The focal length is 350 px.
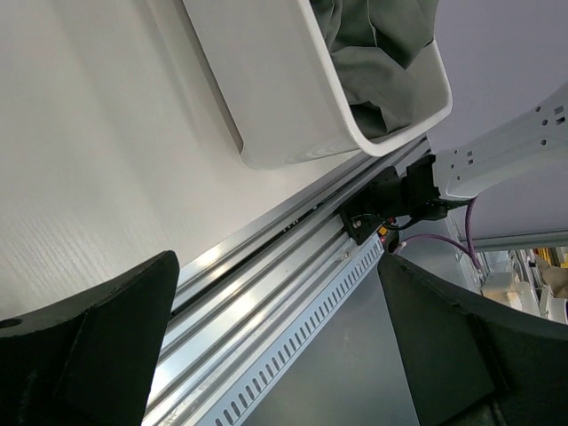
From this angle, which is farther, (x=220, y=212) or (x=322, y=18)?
(x=220, y=212)

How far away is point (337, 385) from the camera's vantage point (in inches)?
18.20

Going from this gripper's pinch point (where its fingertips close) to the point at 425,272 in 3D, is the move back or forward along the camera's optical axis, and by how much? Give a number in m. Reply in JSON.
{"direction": "back", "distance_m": 0.032}

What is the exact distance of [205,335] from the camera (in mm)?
342

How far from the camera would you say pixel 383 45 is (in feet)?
1.238

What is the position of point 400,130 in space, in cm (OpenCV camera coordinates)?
(12.3, -9.2, 36.8)

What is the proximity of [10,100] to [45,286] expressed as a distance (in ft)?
0.472

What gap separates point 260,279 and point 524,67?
0.636m

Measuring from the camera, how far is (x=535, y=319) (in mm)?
80

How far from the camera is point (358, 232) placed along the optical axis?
53.2 centimetres

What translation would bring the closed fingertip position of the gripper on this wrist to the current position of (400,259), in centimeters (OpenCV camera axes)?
(4.6, -0.3, -1.8)

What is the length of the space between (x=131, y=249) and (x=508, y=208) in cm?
77.3

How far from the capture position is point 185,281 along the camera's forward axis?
33.8 cm

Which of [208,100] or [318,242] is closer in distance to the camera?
[208,100]

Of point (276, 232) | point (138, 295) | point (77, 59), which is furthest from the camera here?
point (276, 232)

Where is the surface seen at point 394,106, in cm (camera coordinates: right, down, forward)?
(11.8, -11.8, 37.2)

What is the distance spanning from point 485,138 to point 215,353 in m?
0.379

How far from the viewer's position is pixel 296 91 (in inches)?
11.84

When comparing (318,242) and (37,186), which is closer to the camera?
(37,186)

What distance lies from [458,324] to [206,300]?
0.298m

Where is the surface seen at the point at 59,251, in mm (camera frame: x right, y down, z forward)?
(-177, 28, 268)

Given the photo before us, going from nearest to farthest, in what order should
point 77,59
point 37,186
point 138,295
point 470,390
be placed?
1. point 470,390
2. point 138,295
3. point 37,186
4. point 77,59

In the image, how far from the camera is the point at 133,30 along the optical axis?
34.0cm

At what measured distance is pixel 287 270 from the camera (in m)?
0.433

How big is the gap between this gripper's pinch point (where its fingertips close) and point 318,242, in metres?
0.336

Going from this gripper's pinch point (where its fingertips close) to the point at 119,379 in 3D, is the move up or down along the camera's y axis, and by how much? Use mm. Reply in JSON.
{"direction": "down", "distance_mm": 26}

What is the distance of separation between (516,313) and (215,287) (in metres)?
0.309
